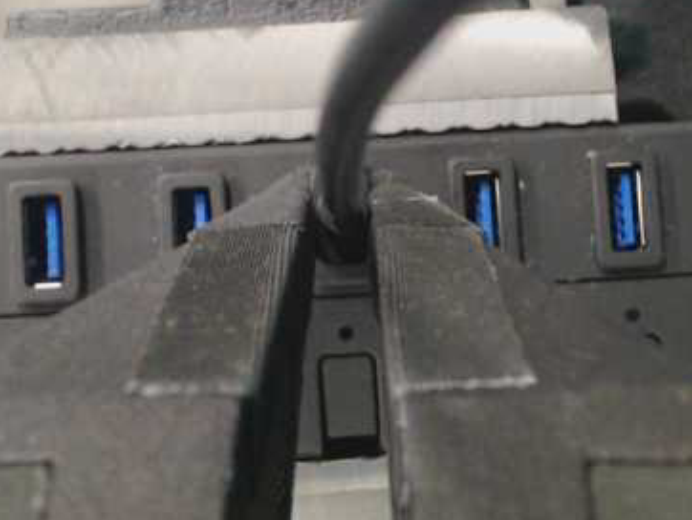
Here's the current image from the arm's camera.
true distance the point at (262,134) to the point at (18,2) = 5.5 cm
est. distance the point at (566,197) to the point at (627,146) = 1.2 cm
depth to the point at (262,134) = 17.9 cm
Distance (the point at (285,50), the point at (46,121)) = 3.6 cm
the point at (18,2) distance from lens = 20.4 cm
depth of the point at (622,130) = 18.0 cm
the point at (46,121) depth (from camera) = 17.8 cm
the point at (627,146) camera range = 17.9 cm
